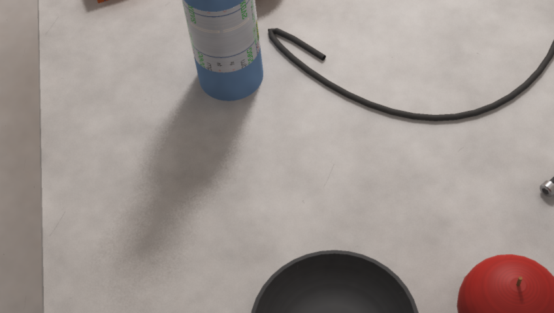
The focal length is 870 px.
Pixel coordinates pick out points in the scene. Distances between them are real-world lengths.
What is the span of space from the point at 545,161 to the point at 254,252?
0.256 m

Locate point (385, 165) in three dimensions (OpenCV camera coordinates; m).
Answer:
(0.092, 0.007, 0.742)

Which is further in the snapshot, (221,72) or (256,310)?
(221,72)

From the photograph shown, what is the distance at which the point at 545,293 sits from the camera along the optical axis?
1.955 feet

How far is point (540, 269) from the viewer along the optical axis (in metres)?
0.609

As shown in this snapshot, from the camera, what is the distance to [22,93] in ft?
5.551

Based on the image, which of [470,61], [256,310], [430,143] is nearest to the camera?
[256,310]

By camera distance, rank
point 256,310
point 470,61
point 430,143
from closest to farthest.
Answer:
point 256,310
point 430,143
point 470,61

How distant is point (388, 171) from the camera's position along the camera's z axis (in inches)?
29.07

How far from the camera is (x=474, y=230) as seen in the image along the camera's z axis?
70.1 centimetres

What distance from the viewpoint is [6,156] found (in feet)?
5.273

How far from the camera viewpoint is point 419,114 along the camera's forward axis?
0.763 metres

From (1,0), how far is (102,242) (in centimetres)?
127.2

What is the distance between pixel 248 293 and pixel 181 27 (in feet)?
0.967

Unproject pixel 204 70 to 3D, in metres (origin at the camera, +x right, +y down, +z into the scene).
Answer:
(-0.063, -0.075, 0.768)

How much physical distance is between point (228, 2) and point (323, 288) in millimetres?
237

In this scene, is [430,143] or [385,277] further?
[430,143]

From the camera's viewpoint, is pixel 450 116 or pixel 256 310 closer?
pixel 256 310

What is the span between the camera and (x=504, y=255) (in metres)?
0.624

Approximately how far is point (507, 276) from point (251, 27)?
0.295 m

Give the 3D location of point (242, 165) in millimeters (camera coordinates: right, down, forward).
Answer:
(-29, 8, 751)

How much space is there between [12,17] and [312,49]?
116.9cm

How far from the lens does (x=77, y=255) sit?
0.711 meters
